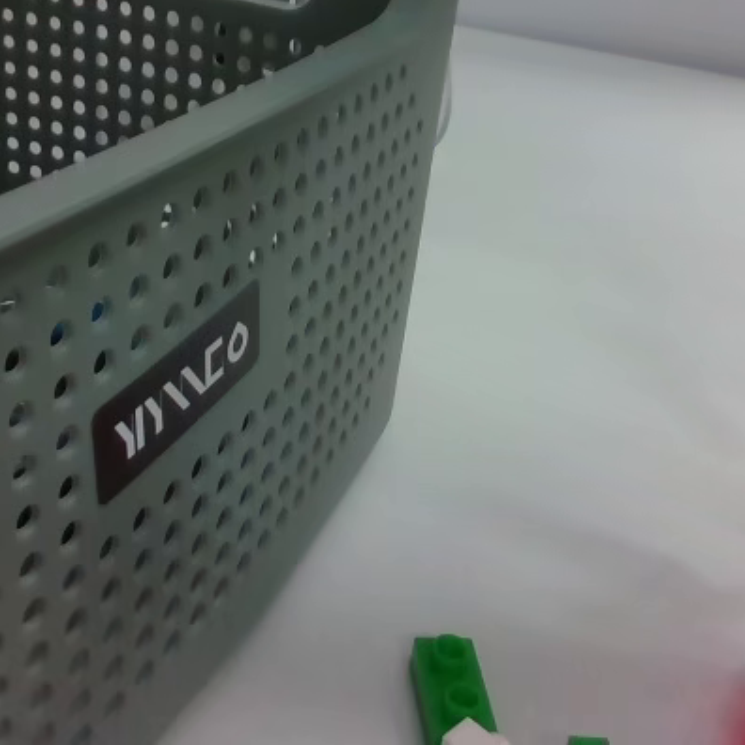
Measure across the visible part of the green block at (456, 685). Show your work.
True span ~ 1.7 cm
Endpoints: (417, 693), (482, 680)
Apparent span = sqrt((482 - 417)**2 + (693 - 680)**2) = 66 px
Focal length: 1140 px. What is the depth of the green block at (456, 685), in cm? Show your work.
Depth = focal length * true span / apparent span = 1140 * 1.7 / 66 = 29.4 cm
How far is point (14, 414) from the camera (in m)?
0.18
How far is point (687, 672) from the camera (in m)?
0.31
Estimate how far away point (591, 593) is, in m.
0.33
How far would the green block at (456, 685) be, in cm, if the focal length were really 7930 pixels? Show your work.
Depth = focal length * true span / apparent span = 7930 * 1.7 / 66 = 204.3 cm
